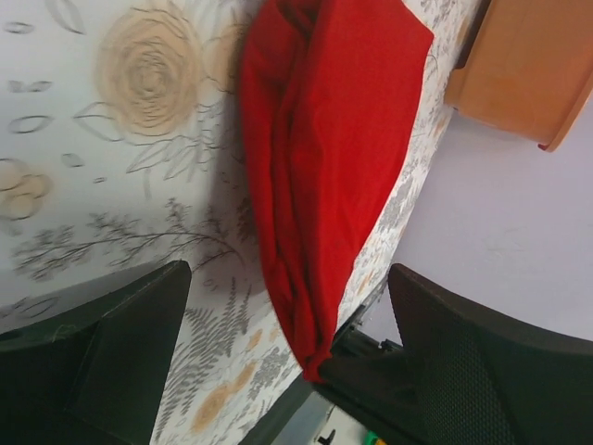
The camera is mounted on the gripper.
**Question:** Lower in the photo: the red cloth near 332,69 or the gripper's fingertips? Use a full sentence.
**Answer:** In the photo, the gripper's fingertips appear lower than the red cloth near 332,69.

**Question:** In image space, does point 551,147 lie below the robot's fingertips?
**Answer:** No.

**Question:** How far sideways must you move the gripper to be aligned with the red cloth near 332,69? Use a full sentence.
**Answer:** The arm's lateral step to align the jaws with the red cloth near 332,69 is 0.8 in right.

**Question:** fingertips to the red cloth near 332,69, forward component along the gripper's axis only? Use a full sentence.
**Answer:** The red cloth near 332,69 lies ahead of the gripper tips, along the gripper axis, by 2.8 in.

